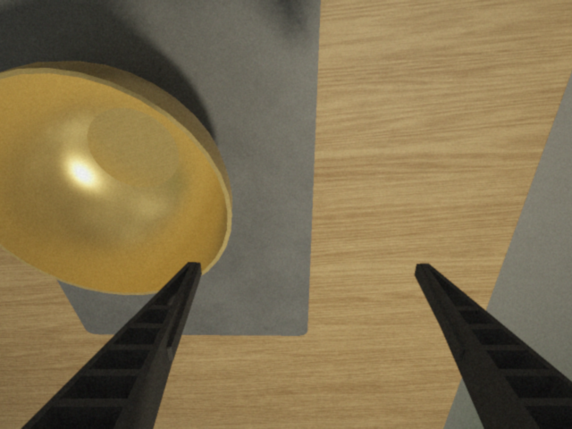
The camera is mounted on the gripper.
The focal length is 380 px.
(1) am i right that the spot at (332, 14) is further from camera than the bowl at pixel (88, 175)
Answer yes or no.
Solution: No.
(2) The spot at (454, 419) closer than 33in to the lens? Answer yes or no.
Solution: No.
(3) What's the camera depth reading for the spot at (199, 36)? No need to be exact.
Solution: 11in.
(4) What is the distance between the camera and the spot at (54, 266)? No need to be exact.
Solution: 13in.
(5) How far back from the lens is the spot at (230, 407)? No need to be exact.
Solution: 25in.
(6) What's the distance from my viewpoint to the spot at (216, 419)? No need to be exact.
Solution: 27in.
(7) The spot at (49, 314) is how far from the camera? No need to be exact.
Solution: 19in.
